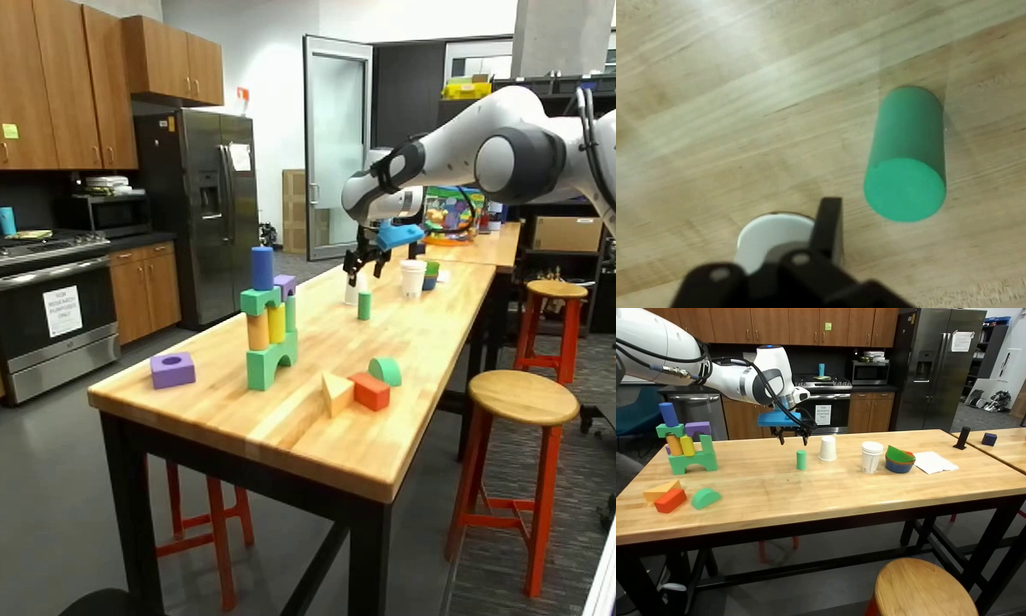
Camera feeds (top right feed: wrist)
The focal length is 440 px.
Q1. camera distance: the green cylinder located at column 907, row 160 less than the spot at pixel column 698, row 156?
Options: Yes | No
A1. Yes

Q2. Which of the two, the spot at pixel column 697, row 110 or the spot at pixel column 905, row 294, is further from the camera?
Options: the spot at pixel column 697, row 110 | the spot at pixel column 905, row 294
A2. the spot at pixel column 905, row 294

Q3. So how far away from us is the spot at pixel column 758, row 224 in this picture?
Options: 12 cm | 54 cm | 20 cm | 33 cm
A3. 33 cm

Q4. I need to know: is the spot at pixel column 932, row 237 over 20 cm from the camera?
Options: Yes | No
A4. Yes

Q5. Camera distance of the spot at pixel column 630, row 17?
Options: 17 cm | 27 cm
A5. 27 cm

